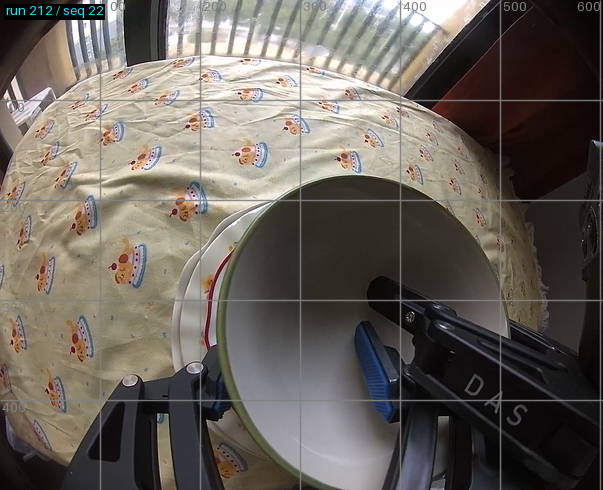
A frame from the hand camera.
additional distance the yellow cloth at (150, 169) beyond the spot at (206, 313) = 0.051 metres
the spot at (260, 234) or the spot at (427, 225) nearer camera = the spot at (260, 234)
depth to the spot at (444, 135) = 0.395 metres
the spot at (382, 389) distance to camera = 0.075 metres
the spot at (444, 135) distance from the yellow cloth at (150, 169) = 0.554 metres
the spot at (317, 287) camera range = 0.115 metres
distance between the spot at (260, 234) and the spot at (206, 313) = 0.071 metres
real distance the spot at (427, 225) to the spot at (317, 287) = 0.065 metres
